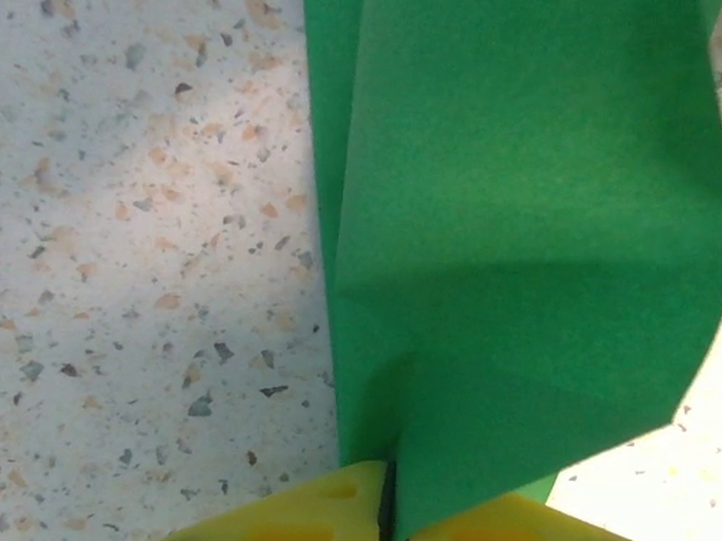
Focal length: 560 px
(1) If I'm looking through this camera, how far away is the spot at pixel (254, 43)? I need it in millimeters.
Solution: 84
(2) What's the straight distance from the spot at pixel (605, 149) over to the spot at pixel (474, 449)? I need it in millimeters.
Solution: 48
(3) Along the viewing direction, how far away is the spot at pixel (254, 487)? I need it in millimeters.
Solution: 92
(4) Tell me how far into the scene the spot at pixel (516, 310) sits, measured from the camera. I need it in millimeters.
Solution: 82
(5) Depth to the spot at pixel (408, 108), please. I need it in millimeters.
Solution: 80
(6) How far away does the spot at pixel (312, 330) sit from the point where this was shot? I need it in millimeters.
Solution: 89
